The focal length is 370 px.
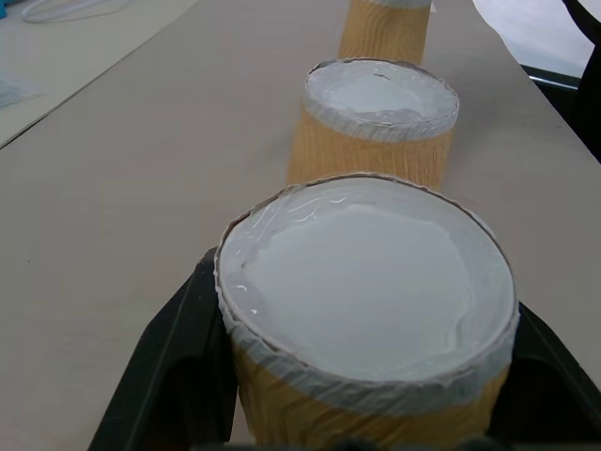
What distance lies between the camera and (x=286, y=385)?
0.184 ft

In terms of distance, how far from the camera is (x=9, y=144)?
0.739ft

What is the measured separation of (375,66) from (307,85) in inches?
1.05

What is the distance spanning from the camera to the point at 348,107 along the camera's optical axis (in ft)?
0.349

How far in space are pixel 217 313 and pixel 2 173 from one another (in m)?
0.212

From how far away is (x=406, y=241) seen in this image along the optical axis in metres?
0.070

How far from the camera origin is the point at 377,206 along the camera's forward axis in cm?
7.6

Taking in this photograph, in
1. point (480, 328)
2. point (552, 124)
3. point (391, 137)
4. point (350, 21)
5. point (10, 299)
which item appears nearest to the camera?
point (480, 328)

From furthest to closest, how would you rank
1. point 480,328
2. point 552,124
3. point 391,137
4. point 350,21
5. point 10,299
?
1. point 552,124
2. point 350,21
3. point 10,299
4. point 391,137
5. point 480,328

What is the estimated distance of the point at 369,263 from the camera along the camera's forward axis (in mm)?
67

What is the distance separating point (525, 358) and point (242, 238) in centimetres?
5.3

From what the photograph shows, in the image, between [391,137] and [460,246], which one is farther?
[391,137]

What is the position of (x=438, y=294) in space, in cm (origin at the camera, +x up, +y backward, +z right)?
(-1.2, -6.3, 2.4)

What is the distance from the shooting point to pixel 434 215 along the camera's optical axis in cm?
7.4

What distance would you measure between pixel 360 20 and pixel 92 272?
0.212 meters

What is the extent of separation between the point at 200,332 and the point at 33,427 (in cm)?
9.8

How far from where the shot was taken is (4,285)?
0.151m

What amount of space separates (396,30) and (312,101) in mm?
154

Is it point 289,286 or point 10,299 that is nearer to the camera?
point 289,286

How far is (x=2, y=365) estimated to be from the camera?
5.02 inches

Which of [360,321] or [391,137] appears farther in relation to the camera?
[391,137]

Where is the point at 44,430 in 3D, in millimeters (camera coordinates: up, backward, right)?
(-64, -115, -80)

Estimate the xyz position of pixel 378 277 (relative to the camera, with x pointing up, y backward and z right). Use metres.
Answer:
(-0.009, -0.066, 0.014)
